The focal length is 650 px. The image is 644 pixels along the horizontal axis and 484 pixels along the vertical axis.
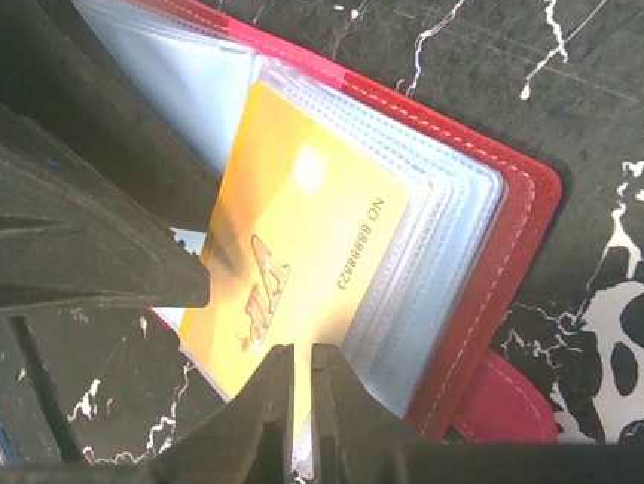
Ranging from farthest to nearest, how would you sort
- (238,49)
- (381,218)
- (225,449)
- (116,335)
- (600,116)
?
(116,335), (238,49), (381,218), (600,116), (225,449)

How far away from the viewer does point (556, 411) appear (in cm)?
13.1

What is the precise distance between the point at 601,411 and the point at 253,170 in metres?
0.097

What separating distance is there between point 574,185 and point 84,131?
124mm

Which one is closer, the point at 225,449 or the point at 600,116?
the point at 225,449

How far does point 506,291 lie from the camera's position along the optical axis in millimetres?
131

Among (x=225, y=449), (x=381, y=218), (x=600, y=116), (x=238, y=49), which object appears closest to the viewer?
(x=225, y=449)

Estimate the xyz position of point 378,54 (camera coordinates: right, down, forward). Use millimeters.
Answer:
(13, -43, 151)

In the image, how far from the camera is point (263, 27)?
0.176m

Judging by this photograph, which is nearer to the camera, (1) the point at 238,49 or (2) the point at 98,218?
(2) the point at 98,218

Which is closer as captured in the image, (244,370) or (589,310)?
(589,310)

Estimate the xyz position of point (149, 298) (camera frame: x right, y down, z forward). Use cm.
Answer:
(-4.3, 1.4, 15.9)

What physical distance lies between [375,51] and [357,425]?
9.2 cm

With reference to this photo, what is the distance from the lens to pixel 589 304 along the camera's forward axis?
12.4 cm

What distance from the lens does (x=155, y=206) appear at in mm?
186

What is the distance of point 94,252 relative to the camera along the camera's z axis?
15.2 centimetres

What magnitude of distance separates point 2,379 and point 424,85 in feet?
1.047

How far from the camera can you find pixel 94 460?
28.9 cm

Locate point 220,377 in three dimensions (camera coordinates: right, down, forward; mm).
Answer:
(-30, 40, 187)

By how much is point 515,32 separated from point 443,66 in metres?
0.017

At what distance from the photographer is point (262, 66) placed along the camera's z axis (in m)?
0.163

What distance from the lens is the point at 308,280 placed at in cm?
15.6
